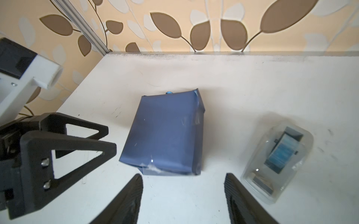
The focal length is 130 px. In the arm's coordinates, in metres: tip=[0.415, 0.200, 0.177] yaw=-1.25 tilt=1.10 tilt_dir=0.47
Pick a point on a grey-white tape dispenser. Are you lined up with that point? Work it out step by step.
Grey-white tape dispenser: at (277, 157)
Spot straight below the gripper: (208, 192)
Error right in the picture ≈ 0.108 m
Error up in the picture ≈ 0.035 m
Picture right, in the arm's axes = (cos(yaw), sin(yaw)) = (cos(-1.25), sin(-1.25)) = (0.315, -0.949)
Picture up, in the arm's axes = (-sin(yaw), cos(yaw)) = (0.949, 0.315)
Move = error right × picture right + error up × picture up = 0.108 × (0.315, -0.949) + 0.035 × (0.949, 0.315) = (0.067, -0.091) m
New position = tip + move = (0.415, 0.200) + (0.067, -0.091) = (0.482, 0.109) m
Distance to move = √(0.067² + (-0.091)²) = 0.113 m
Lined up (within 0.02 m)? 0.113 ≥ 0.02, so no
